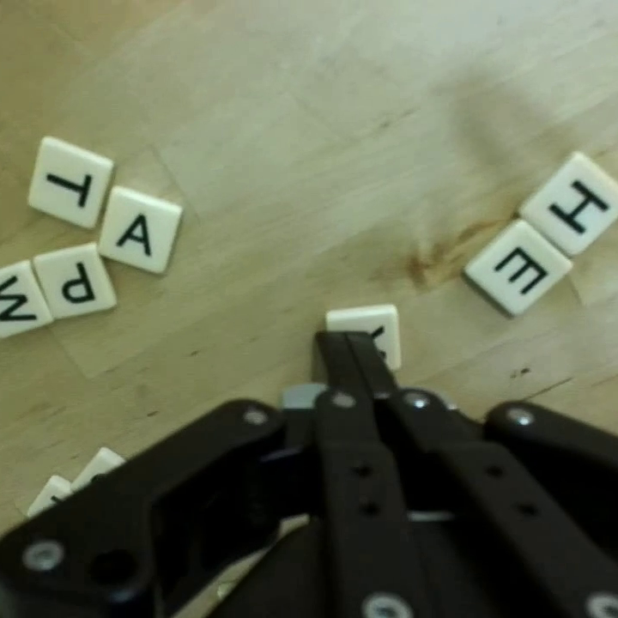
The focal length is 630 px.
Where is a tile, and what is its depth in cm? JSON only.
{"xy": [582, 200], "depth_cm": 14.9}
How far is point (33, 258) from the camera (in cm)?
17.1
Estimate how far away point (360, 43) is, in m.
0.14
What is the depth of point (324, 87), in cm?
14.9
